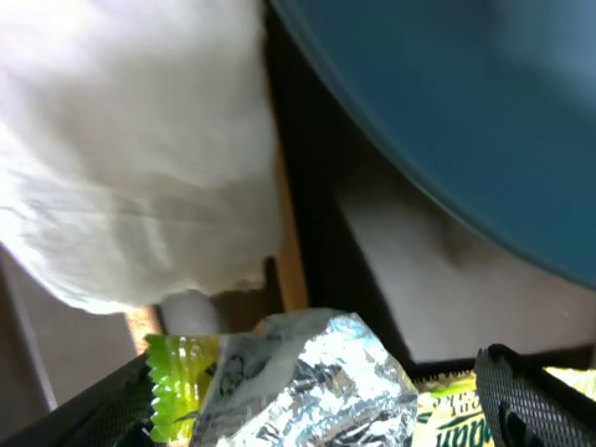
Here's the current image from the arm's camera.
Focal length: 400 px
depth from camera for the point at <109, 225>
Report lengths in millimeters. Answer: About 95 mm from the camera.
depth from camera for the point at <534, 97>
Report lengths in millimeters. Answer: About 96 mm from the camera.
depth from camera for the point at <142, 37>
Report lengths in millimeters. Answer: About 65 mm from the camera.
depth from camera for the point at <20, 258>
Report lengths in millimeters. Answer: About 99 mm from the camera.
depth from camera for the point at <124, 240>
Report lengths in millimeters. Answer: About 98 mm from the camera.
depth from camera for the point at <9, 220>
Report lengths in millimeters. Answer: About 94 mm from the camera.
